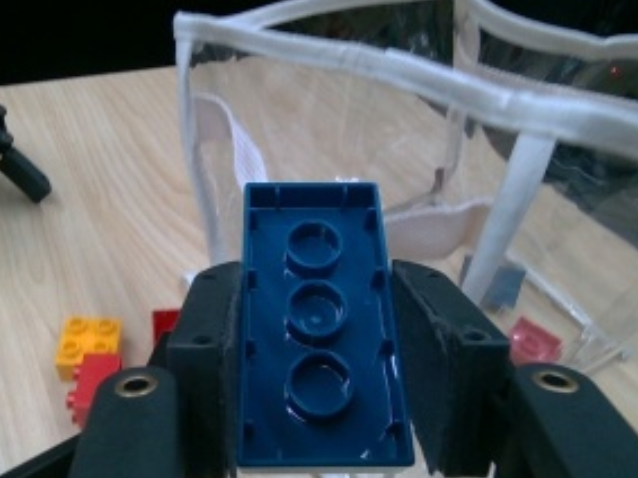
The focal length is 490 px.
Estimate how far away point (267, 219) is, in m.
0.103
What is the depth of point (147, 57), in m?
1.412
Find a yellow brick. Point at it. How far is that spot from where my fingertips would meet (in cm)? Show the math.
Where the fingertips would meet: pixel (315, 294), depth ≈ 11.2 cm
Yellow brick: pixel (89, 332), depth ≈ 28.0 cm
Forward = object depth − fingertip depth = 28.0 − 11.2 = 16.8 cm
Right of the fingertips ≈ -11.6 cm
Down from the fingertips ≈ 3.2 cm
Straight-line distance = √(forward² + right² + down²) = √(16.8² + (-11.6)² + 3.2²) = 20.7 cm
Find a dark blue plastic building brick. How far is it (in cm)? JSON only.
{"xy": [321, 413], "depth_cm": 7.9}
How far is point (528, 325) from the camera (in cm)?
34.2
